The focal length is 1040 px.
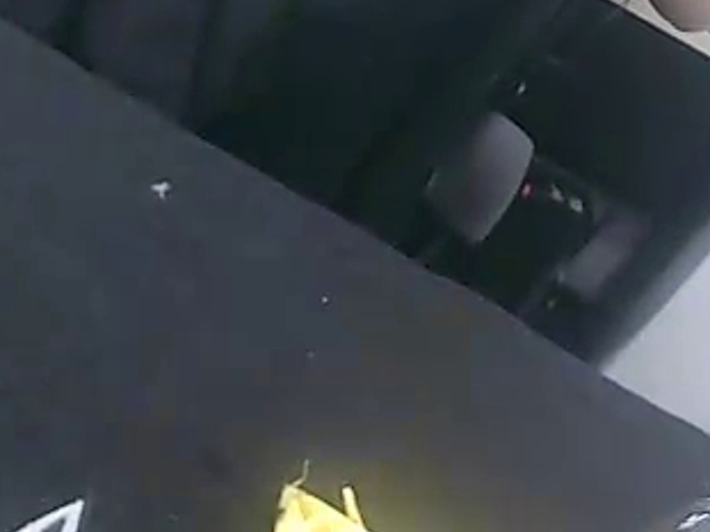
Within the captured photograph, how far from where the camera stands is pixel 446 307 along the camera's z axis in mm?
425

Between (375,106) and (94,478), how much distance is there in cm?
35.5

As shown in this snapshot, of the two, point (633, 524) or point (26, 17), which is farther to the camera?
point (26, 17)

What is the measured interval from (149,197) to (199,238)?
0.98 inches

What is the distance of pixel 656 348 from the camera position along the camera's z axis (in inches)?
60.47

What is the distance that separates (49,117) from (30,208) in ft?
0.204

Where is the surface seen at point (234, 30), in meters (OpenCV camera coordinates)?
(-0.062, -0.120, 0.535)

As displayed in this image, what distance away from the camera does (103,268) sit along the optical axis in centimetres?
33.5

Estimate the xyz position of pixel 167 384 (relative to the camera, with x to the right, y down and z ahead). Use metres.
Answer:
(-0.056, 0.036, 0.307)

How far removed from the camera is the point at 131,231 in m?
0.358

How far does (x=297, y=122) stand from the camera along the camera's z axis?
1.886ft

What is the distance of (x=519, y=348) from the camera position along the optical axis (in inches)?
16.88

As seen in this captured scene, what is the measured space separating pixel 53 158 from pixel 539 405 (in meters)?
0.203

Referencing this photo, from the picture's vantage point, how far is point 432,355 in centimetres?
39.3

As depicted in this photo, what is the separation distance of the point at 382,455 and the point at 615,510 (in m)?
0.094

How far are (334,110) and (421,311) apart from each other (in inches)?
7.68

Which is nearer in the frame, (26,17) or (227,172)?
(227,172)

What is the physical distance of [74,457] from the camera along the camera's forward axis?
266 mm

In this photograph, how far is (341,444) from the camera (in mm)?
327

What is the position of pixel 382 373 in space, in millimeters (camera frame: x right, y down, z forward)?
(10, 38, 368)
